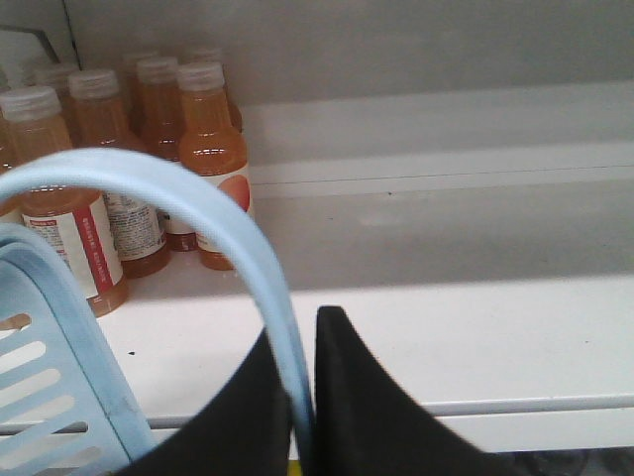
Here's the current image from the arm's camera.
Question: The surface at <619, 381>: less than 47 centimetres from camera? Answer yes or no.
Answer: Yes.

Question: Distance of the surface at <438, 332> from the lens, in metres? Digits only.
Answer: 0.40

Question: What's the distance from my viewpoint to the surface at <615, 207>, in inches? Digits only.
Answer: 23

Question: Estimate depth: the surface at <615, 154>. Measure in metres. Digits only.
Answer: 0.61

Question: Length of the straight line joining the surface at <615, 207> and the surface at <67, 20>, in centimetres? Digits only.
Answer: 67

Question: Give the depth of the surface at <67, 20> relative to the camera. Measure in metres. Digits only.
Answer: 0.56

